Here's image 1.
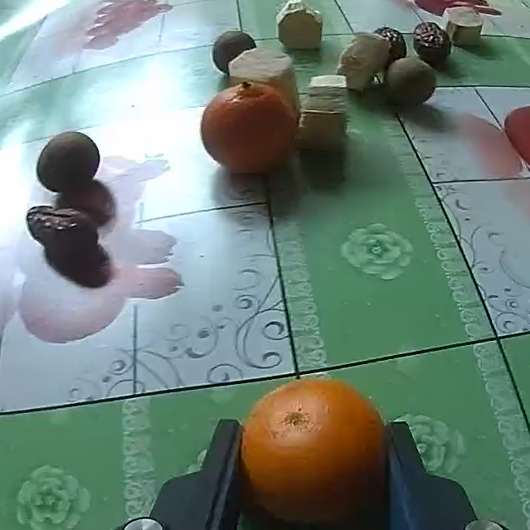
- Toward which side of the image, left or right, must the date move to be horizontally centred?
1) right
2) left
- 1) right
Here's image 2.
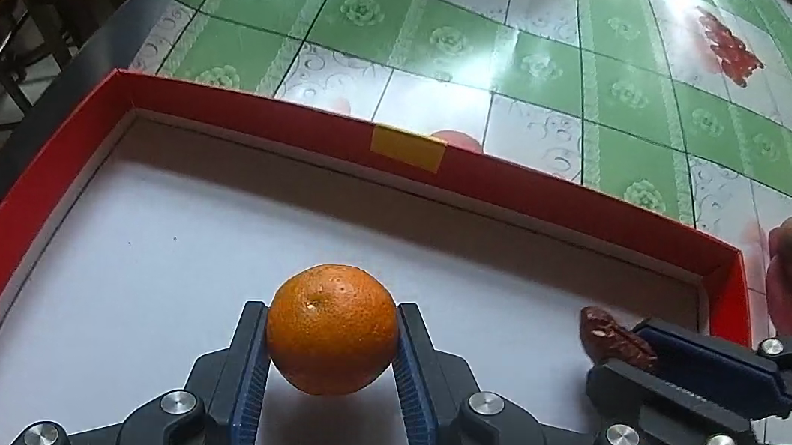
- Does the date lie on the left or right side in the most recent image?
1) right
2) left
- 1) right
